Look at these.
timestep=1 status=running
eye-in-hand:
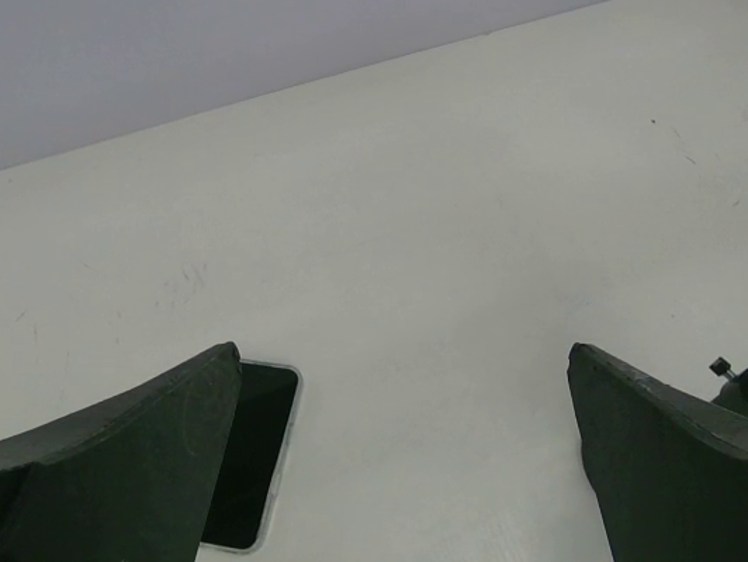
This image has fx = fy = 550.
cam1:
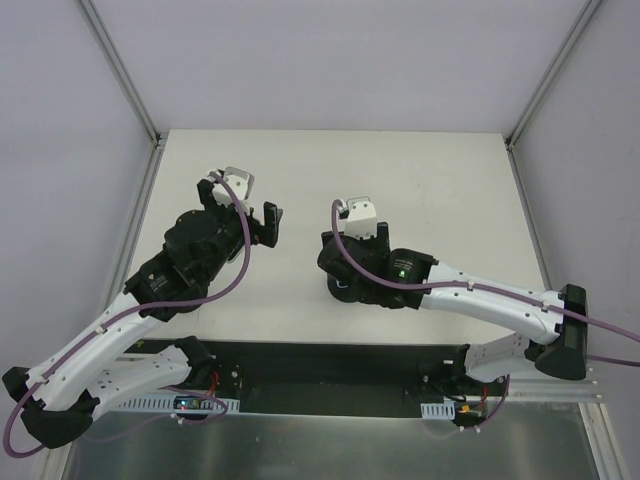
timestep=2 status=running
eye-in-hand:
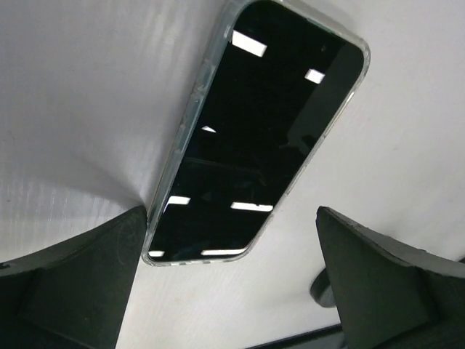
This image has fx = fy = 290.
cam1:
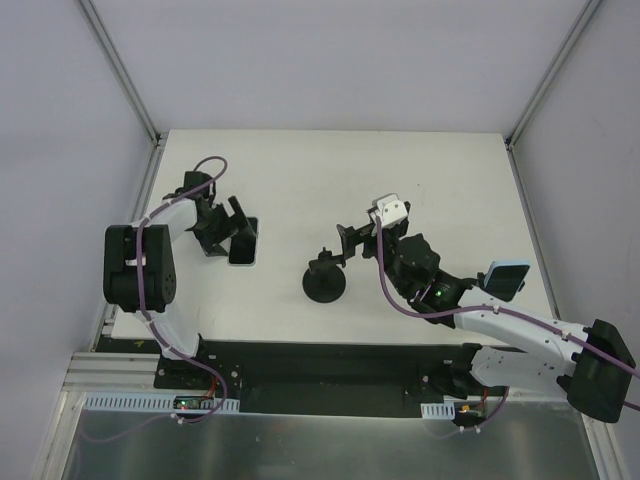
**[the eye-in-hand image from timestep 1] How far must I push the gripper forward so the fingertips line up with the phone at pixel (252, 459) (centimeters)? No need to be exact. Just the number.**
9

